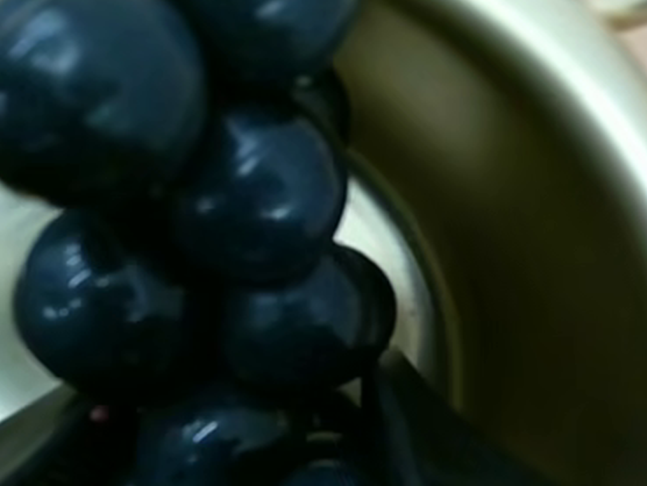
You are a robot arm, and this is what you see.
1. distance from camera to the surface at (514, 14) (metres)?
That's 0.074 metres.
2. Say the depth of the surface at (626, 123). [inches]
Approximately 3.0 inches.
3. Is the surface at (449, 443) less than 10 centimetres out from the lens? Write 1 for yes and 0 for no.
1
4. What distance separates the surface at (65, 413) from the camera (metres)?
0.096 metres.
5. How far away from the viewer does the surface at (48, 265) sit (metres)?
Depth: 0.083 metres.
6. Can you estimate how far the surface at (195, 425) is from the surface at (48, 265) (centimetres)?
It's about 2.8 centimetres.
